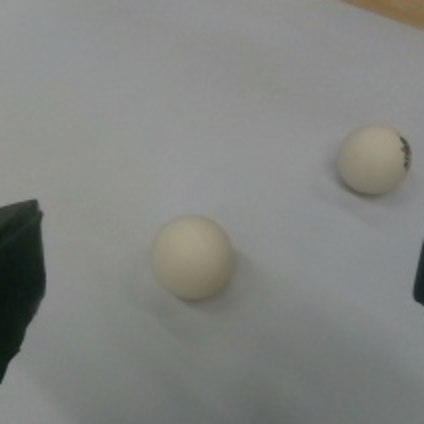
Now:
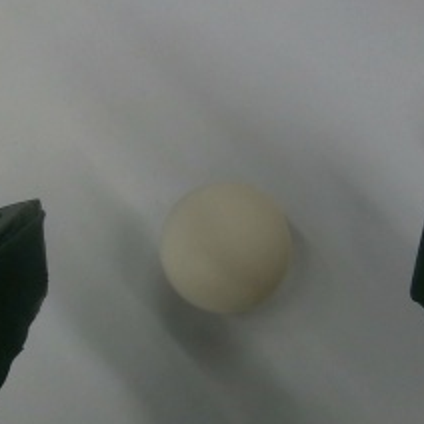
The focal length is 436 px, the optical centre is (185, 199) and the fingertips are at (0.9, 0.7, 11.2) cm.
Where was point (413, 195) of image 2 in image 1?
[315, 223]
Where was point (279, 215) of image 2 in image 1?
[226, 235]
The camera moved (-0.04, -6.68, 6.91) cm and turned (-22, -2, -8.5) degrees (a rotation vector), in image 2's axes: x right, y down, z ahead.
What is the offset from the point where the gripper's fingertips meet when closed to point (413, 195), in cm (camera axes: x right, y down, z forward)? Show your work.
In image 1: (315, 223)
Lens distortion: small
With the camera's turn undone = (315, 223) rotated by (22, 2, 8.5) degrees = (346, 72)
Shift in y = 72 - 195 = -123 px
Pixels from centre = 72 - 199 = -127 px
Depth = (focal length * move down - pixels from centre * move ahead) / shift = (436 * (-6.68) - (-127) * 6.91) / (-123) = (-2912.48 - (-877.57)) / (-123) = -2034.91 / (-123) = 16.5 cm
Right of the camera = (x - centre x) * depth / focal length = (413 - 185) * 16.5 / 436 = 8.6 cm
Down from the camera = (y - centre y) * depth / focal length = (195 - 199) * 16.5 / 436 = -0.2 cm
From the fingertips = (right, down, depth) - fingertips = (8.6, -0.2, 16.5) - (0.9, 0.7, 11.2) = (7.7, -0.9, 5.3) cm
Between the fingers? no
